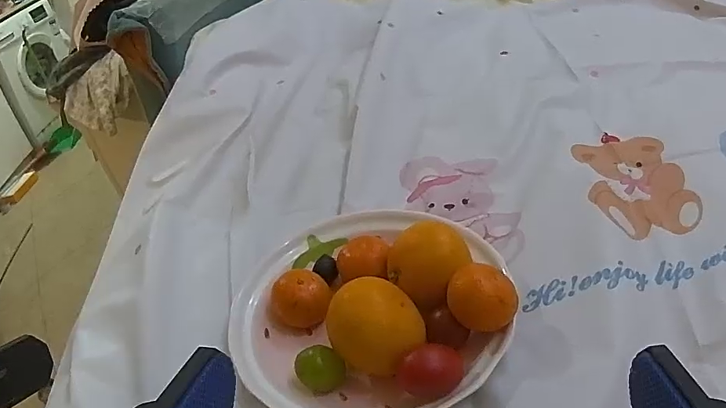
the large orange @ (x=374, y=323) distance from lens (inches)	10.8
camera depth of the plate (inches)	11.1
the red tomato @ (x=431, y=370) camera range (inches)	10.3
the large orange @ (x=374, y=323)_width (inches)	2.2
the red tomato @ (x=431, y=370)_width (inches)	1.4
